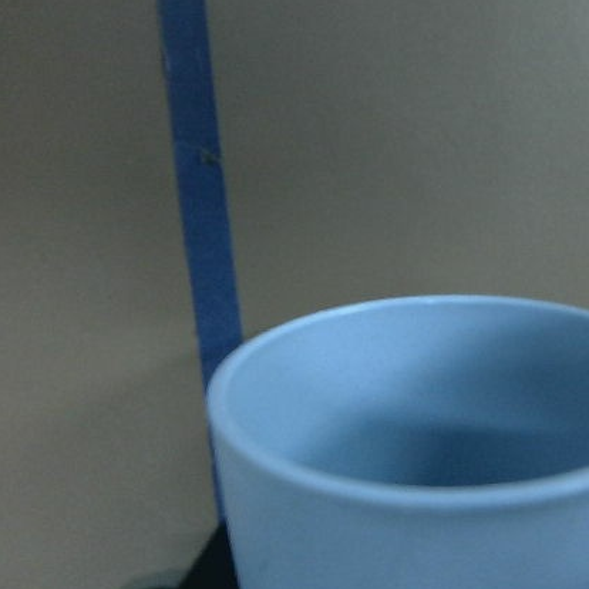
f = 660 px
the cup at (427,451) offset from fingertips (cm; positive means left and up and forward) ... (0.2, 1.2, 0.5)
